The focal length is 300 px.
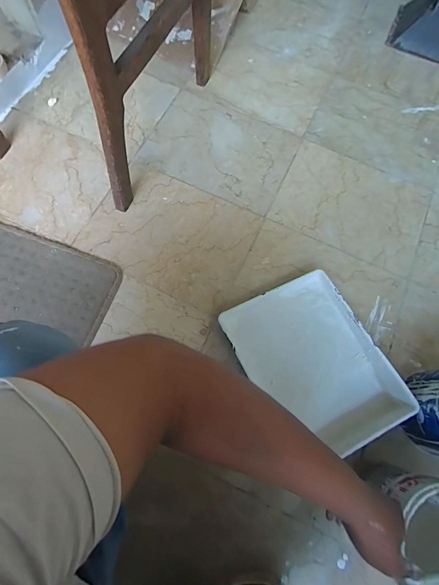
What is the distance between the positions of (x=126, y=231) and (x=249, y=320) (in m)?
0.385

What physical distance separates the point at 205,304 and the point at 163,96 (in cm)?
65.4

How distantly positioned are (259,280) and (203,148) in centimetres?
42.0

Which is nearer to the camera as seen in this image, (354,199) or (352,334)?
(352,334)

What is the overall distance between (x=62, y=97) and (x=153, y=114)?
26.7 cm

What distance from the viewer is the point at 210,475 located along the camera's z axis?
60.7 centimetres

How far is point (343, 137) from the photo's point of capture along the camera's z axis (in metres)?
0.886

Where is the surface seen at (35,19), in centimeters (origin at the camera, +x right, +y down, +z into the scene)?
(-50.1, -74.2, 82.4)

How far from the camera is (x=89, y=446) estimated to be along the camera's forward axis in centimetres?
16.2

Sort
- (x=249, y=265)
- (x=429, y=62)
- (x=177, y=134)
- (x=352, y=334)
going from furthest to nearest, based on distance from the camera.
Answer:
(x=429, y=62), (x=177, y=134), (x=249, y=265), (x=352, y=334)

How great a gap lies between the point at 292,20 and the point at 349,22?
19.4 cm

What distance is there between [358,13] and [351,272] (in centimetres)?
97.0

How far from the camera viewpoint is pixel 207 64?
0.880 meters

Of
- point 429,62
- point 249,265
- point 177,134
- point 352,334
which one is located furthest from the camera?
point 429,62

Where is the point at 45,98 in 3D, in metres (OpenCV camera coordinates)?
(-0.504, -0.562, 0.879)

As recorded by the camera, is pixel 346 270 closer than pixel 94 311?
No

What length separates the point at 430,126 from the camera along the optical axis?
0.902 meters

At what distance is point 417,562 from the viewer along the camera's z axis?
0.404 metres

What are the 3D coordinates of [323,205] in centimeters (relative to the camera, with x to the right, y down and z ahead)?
(28.1, -23.6, 82.0)

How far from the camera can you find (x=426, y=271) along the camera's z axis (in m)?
0.770

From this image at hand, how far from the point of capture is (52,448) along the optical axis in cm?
14.9

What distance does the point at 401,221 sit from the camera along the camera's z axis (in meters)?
0.805

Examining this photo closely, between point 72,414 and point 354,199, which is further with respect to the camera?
point 354,199
